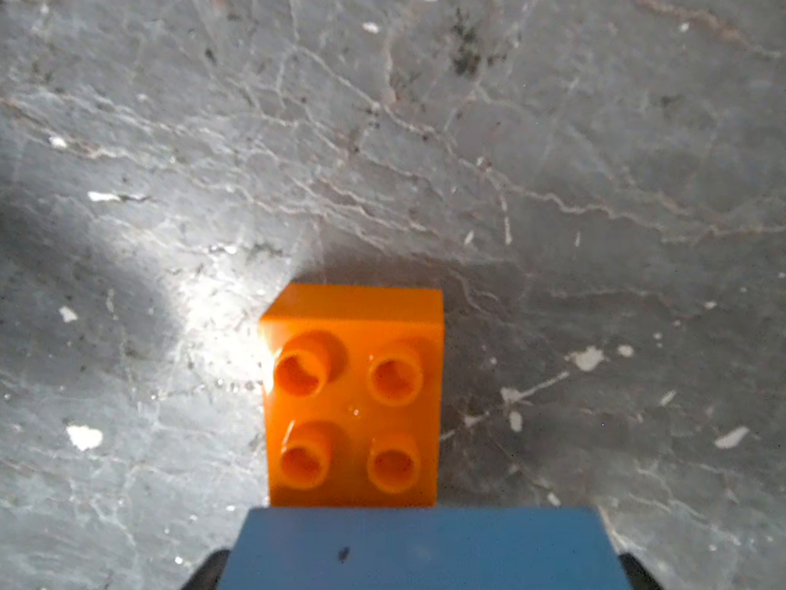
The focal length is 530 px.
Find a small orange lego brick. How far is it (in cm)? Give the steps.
Position in the image: (354, 343)
Endpoints: (264, 395), (440, 395)
Apparent span = 440 - 264 = 176 px
Actual span ~ 3.0 cm
Distance from the camera = focal length * actual span / apparent span = 530 * 3.0 / 176 = 9.0 cm
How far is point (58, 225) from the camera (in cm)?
10.4
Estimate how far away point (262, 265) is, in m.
0.106
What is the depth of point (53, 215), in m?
0.104
